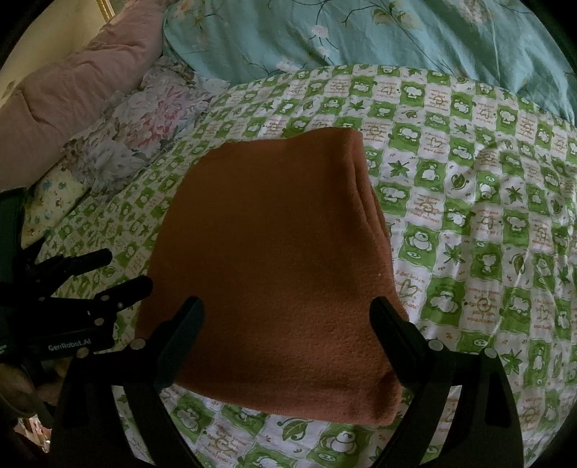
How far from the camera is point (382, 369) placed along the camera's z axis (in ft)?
0.391

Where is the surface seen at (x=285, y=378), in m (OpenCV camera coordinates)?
(-0.001, 0.095, 0.130)

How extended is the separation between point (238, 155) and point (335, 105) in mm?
174

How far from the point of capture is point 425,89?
0.791 ft

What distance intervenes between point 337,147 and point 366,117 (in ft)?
0.387

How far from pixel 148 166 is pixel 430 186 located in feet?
1.866

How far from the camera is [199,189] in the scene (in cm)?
25.1

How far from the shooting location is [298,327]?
144mm

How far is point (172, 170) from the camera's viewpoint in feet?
1.316

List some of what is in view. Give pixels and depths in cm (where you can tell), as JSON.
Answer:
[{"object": "green-and-white checked quilt", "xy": [487, 216]}, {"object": "orange garment", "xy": [274, 259], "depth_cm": 17.4}]

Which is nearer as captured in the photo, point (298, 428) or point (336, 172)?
point (298, 428)

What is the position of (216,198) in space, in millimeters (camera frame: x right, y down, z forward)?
(-77, -44, 231)

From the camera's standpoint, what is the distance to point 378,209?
0.623ft

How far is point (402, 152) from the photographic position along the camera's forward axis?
242 millimetres

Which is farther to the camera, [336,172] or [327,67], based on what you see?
[327,67]

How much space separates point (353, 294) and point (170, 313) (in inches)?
5.96

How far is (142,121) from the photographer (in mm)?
407

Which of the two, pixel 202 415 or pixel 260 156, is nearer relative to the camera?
pixel 202 415
